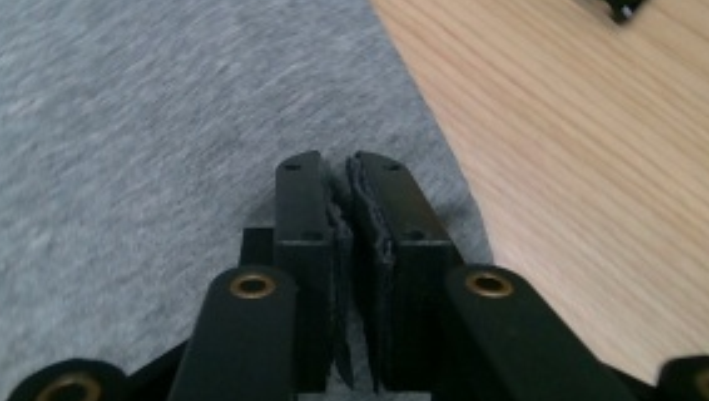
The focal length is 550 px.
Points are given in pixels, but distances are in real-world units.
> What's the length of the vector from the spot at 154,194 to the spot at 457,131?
The real-world distance between the spot at 154,194 and the spot at 457,131 is approximately 69 mm.
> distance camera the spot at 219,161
The spot at 219,161 is at a depth of 100 mm.
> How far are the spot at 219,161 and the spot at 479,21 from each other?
The actual distance between the spot at 219,161 and the spot at 479,21 is close to 79 mm.
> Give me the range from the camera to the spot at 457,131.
Seen from the camera, the spot at 457,131 lies at a depth of 128 mm.
